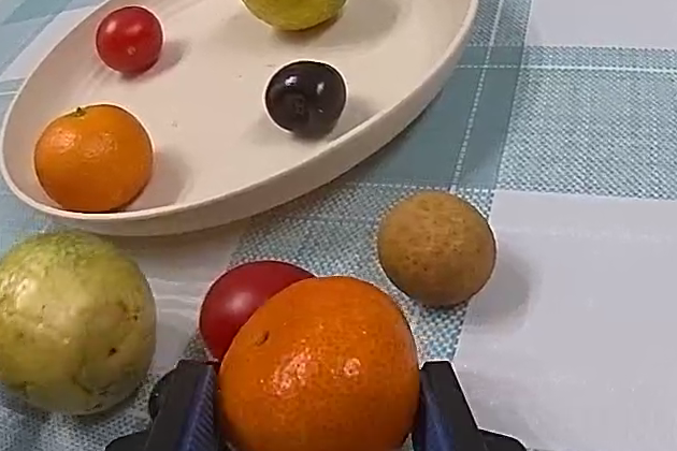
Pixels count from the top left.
If I'm looking through this camera, how far away is the tan round fruit at (433, 238) (centimeters)? Just the number. -> 14.6
The small dark fruit at (308, 93): how wide (centimeters)? Just the number. -> 2.6
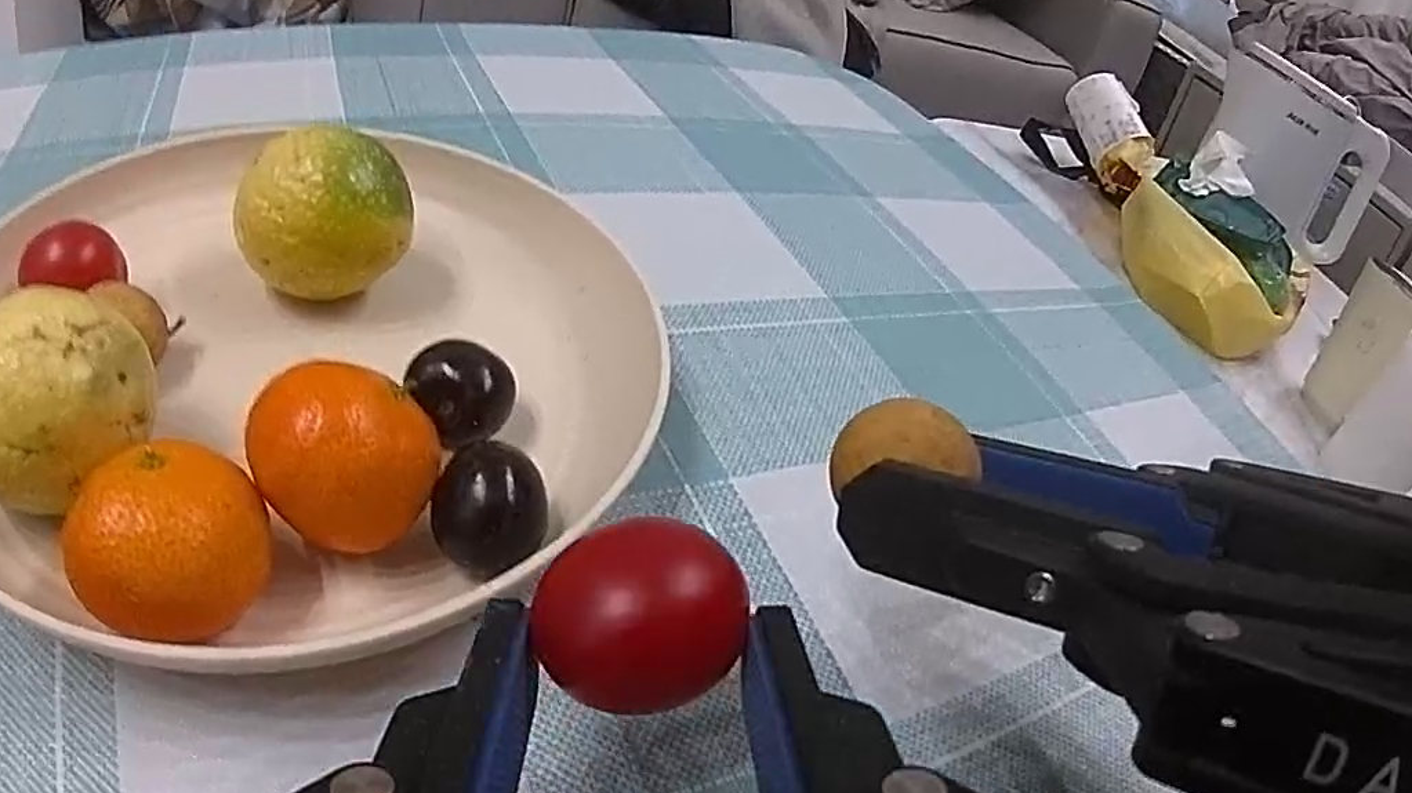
If I'm looking through this camera, how far away is the round tan fruit at (903, 429) (centimeters)? Just the number. -> 14.5
The red tomato at (642, 615): how wide (centimeters)? Just the number. -> 3.0
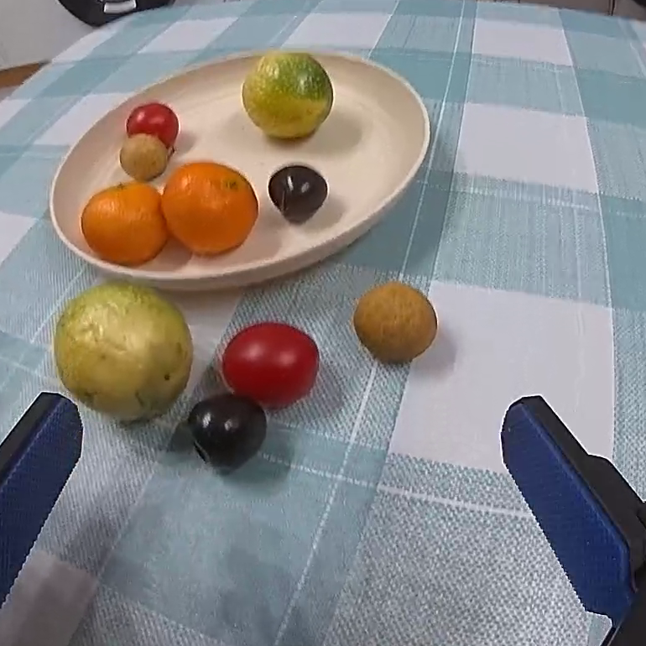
If I'm looking through this camera, how far away is the red tomato at (268, 363) (centimeters)? Just the number. -> 15.8
The small tan fruit at (394, 318): how wide (centimeters)? Just the number. -> 2.8
